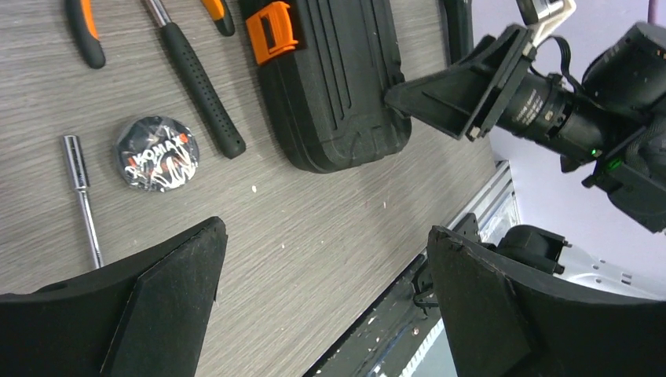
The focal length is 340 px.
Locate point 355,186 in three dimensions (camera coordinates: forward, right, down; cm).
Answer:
(39.4, 2.6, -0.3)

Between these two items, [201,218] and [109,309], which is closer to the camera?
[109,309]

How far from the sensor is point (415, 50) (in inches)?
19.22

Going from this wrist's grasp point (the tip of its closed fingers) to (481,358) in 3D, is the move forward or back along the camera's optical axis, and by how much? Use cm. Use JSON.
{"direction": "back", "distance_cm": 5.4}

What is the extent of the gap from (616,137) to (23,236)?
456mm

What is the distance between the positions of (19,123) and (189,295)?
0.178 meters

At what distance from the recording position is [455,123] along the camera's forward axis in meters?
0.314

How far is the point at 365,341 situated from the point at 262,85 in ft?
1.003

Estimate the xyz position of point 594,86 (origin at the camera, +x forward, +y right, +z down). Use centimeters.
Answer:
(28.7, 22.4, -8.9)

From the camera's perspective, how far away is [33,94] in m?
0.201

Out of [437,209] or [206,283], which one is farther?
[437,209]

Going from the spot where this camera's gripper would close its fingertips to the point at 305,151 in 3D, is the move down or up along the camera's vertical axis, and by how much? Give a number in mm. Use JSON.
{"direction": "up", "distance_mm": 51}

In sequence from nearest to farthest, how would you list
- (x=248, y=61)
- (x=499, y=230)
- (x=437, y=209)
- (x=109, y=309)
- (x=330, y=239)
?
1. (x=109, y=309)
2. (x=248, y=61)
3. (x=330, y=239)
4. (x=437, y=209)
5. (x=499, y=230)

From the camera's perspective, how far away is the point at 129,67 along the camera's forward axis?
237 mm

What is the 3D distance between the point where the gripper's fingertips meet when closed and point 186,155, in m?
0.145

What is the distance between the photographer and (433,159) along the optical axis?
0.514 metres

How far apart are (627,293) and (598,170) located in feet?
0.567

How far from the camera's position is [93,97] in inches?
8.73

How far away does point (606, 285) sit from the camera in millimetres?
384

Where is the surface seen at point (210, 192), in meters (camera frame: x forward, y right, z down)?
(0.275, -0.100, 0.003)

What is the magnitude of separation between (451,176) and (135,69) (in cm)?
46.1

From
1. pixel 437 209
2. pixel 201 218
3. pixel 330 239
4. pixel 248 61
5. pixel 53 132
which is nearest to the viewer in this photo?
pixel 53 132

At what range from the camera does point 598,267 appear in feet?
1.314

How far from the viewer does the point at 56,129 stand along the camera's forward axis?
0.208 metres

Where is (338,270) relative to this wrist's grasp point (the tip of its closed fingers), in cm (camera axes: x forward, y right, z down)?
(22.3, 1.0, 7.0)

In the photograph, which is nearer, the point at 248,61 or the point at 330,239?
the point at 248,61

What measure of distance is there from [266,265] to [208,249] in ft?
0.619
